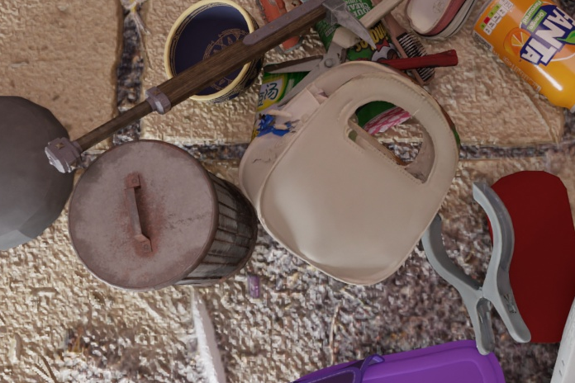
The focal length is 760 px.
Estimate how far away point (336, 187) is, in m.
0.70
